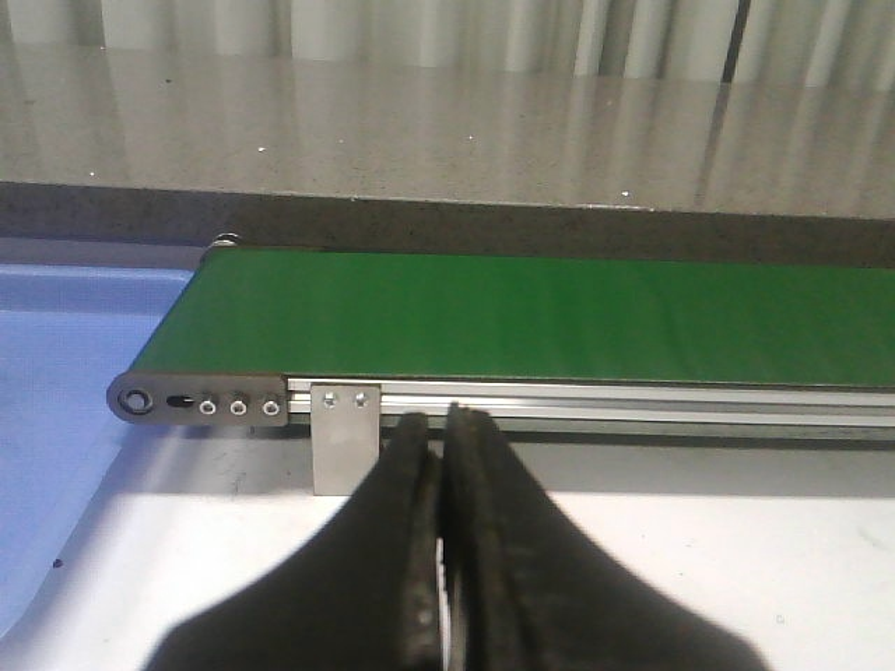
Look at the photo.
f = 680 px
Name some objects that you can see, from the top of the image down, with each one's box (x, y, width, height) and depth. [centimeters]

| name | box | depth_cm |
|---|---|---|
| green metal platform | [109, 247, 786, 191] | 36.9 |
| blue mat | [0, 264, 189, 372] | 48.3 |
| silver metal bracket | [106, 370, 183, 56] | 32.3 |
| silver metal bracket | [310, 383, 70, 112] | 33.6 |

